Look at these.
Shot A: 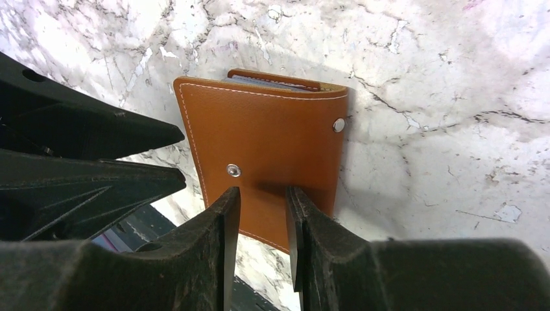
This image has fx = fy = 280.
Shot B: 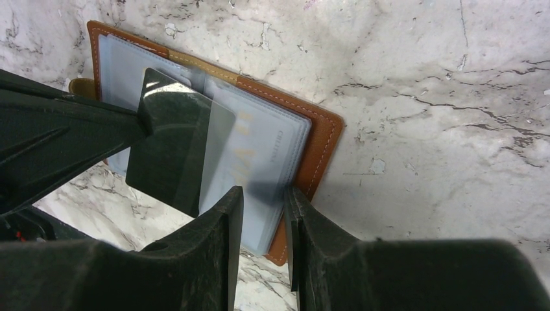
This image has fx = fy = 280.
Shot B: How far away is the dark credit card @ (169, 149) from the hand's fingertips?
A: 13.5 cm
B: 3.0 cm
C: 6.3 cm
C
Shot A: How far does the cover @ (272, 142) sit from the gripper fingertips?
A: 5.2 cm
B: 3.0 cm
B
